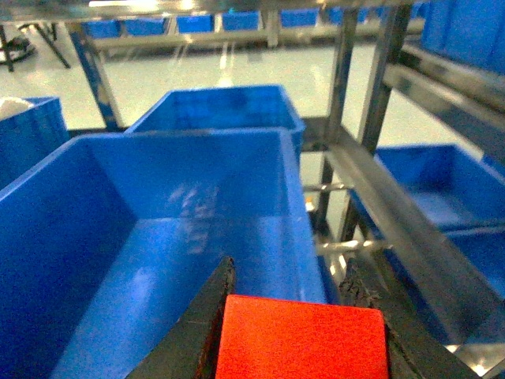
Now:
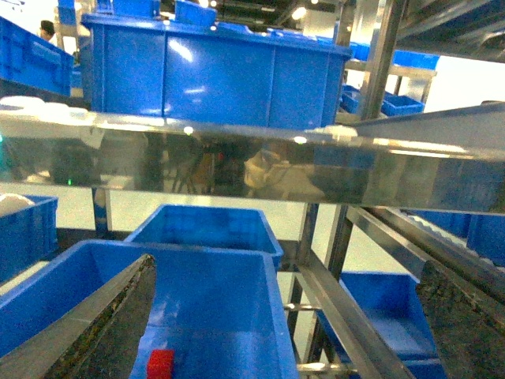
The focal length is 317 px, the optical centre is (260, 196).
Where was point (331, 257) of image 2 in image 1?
[364, 130]
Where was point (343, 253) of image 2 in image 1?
[379, 125]
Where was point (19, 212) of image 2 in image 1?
[18, 114]
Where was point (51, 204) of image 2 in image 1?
[53, 105]
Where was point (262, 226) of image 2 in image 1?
[282, 103]
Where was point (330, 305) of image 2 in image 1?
[363, 182]
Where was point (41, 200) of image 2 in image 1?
[41, 101]
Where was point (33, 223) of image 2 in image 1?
[39, 127]
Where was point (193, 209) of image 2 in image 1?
[205, 93]
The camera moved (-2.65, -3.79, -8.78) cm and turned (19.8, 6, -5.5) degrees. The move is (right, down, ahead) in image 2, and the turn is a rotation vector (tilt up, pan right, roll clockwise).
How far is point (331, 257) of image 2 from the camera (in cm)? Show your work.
In image 1: (364, 130)
Lens distortion: small
Without the rotation = (364, 130) rotated by (-19.8, -6, 5.5) degrees = (328, 249)
Shift in y = 249 − 257 = -8 px, too small to triangulate
Estimated depth ≈ 101.5 cm
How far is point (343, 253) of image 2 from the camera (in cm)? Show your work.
In image 1: (379, 125)
Lens distortion: small
Without the rotation = (379, 125) rotated by (-19.8, -6, 5.5) degrees = (342, 246)
Shift in y = 246 − 253 = -7 px, too small to triangulate
Estimated depth ≈ 101.7 cm
